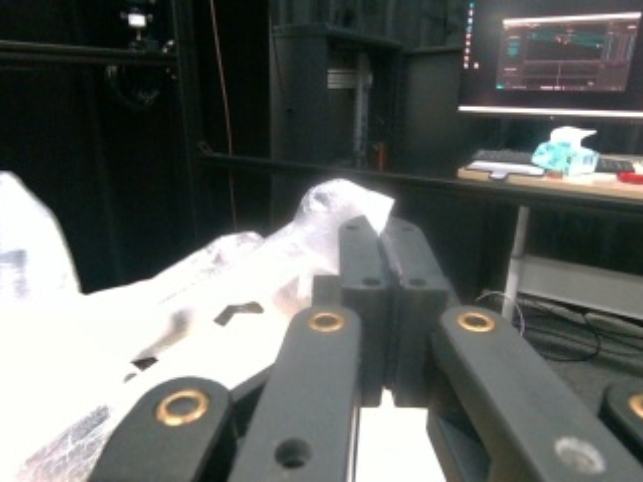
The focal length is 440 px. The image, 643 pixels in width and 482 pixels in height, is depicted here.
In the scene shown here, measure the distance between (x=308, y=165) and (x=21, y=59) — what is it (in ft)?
2.322

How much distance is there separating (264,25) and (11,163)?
2.635 ft

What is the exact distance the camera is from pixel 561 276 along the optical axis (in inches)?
58.38

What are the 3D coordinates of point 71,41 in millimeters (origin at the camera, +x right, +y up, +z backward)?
(-661, 531, -1180)

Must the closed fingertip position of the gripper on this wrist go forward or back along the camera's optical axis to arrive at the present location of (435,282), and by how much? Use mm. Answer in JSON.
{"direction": "back", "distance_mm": 33}

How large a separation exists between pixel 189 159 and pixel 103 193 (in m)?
0.283

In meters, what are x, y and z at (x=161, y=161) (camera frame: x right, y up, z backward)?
(-0.539, 0.269, -1.505)

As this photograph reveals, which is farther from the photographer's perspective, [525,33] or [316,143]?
[316,143]

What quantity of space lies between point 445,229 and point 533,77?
0.656 m

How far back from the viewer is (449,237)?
175.8 cm

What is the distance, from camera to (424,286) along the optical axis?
7.8cm

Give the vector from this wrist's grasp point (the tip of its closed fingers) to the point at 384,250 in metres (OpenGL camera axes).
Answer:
(0.000, 0.004, 0.015)

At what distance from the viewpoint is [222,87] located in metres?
1.471

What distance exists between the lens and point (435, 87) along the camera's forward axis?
1774mm

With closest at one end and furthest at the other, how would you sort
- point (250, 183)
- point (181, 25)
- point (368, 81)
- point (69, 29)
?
point (69, 29) → point (181, 25) → point (250, 183) → point (368, 81)

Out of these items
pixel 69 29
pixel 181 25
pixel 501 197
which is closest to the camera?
pixel 501 197

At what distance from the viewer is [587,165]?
3.625ft

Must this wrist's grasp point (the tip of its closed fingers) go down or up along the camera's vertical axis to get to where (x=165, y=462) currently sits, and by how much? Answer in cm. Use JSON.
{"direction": "down", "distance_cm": 1.8}

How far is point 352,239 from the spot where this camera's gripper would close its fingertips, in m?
0.015

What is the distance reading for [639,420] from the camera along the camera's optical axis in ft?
0.169

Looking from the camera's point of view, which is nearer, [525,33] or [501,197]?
[501,197]

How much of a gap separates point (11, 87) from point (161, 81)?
431 millimetres

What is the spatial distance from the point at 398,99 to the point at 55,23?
1295 mm

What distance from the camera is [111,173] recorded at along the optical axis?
137.5 centimetres

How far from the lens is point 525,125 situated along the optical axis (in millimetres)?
1513

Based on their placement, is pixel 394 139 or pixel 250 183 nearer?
pixel 250 183

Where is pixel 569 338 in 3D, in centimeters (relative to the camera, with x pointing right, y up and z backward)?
(99.7, -39.1, -170.3)
